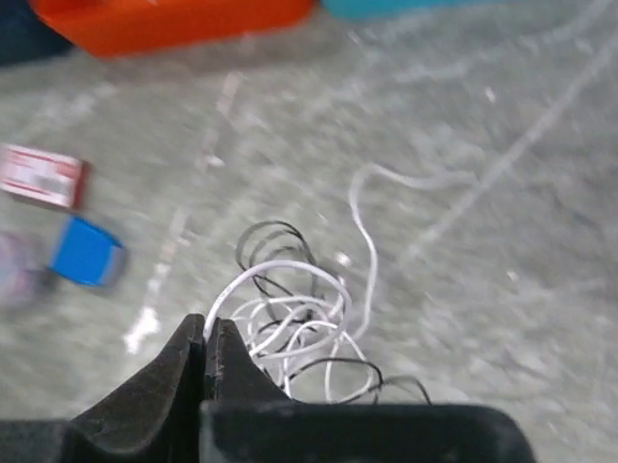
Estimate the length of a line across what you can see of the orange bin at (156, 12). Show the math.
Physical span ≈ 18.5 cm
Opposite edges: (35, 12), (309, 12)
Span in pixels = 309 - 35 = 274 px
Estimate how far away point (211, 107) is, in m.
0.379
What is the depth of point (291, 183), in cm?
35.7
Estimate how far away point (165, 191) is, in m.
0.387
